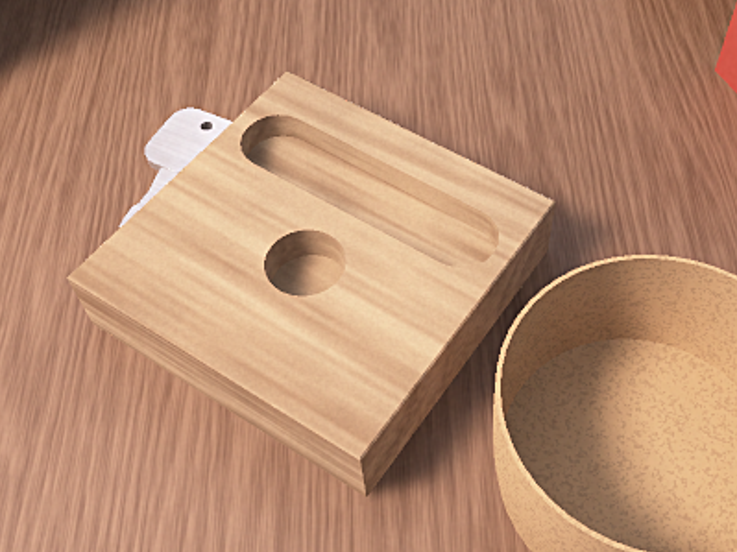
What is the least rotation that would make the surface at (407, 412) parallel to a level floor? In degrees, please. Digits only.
89
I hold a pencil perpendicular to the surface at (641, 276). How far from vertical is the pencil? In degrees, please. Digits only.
89
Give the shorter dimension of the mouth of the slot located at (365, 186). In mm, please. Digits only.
21
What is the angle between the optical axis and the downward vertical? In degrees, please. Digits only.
35
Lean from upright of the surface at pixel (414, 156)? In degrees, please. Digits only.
90
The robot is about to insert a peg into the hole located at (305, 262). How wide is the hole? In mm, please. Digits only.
22
